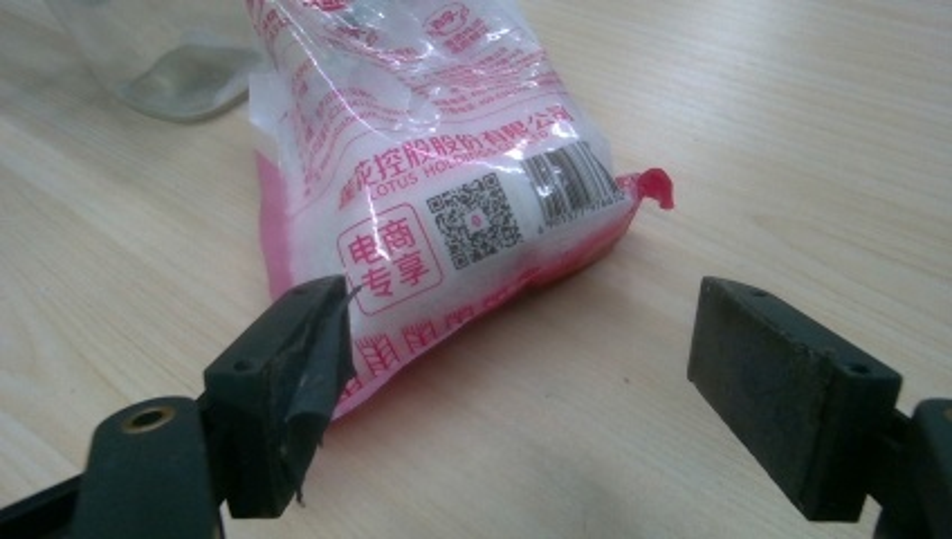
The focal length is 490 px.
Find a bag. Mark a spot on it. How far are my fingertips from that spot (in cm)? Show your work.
Where the fingertips would meet: at (513, 298), depth ≈ 11.2 cm
Bag: at (438, 169), depth ≈ 13.6 cm
Ahead = object depth - fingertip depth = 13.6 - 11.2 = 2.4 cm
Right of the fingertips ≈ -1.9 cm
Down from the fingertips ≈ -3.4 cm
Straight-line distance = √(ahead² + right² + down²) = √(2.4² + (-1.9)² + (-3.4)²) = 4.6 cm
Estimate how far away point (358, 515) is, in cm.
13.0
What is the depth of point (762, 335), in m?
0.08
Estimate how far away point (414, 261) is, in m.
0.13
